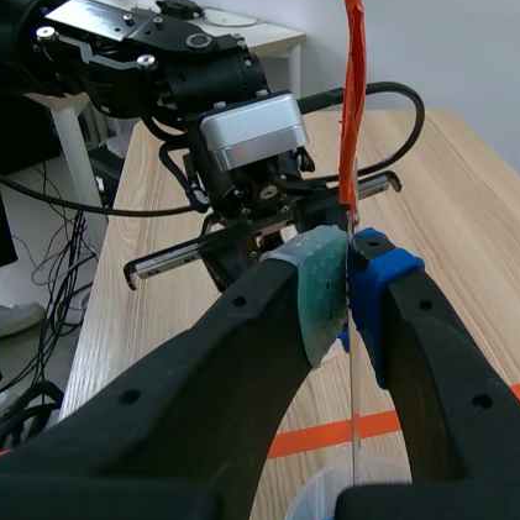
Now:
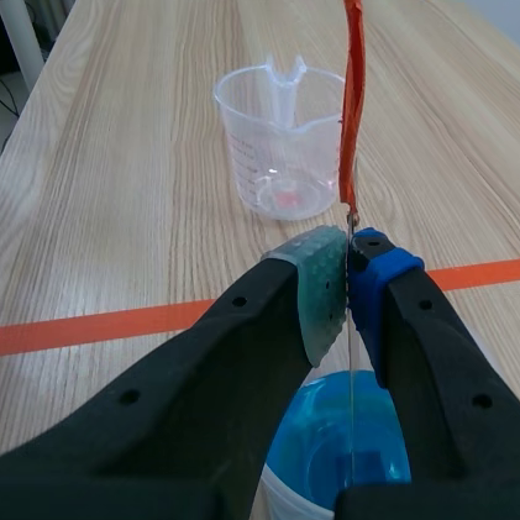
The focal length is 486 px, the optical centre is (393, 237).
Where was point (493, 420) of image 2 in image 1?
on the gripper
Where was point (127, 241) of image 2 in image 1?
hidden
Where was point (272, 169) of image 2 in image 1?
hidden
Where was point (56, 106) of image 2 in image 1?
[122, 260]
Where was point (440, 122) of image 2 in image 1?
[432, 254]
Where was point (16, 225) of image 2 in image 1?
[103, 378]
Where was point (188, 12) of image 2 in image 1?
hidden
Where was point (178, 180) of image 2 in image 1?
hidden
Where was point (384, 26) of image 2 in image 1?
[386, 150]
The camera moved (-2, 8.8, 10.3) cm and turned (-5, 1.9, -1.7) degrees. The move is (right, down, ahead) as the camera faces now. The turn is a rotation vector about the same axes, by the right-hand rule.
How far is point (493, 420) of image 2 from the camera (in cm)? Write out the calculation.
Same point in image 1: it moves with the camera, so can't triangulate
Depth ≈ 6.3 cm
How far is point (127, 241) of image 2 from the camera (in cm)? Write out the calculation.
Same point in image 1: hidden, so can't triangulate
Depth ≈ 32.3 cm
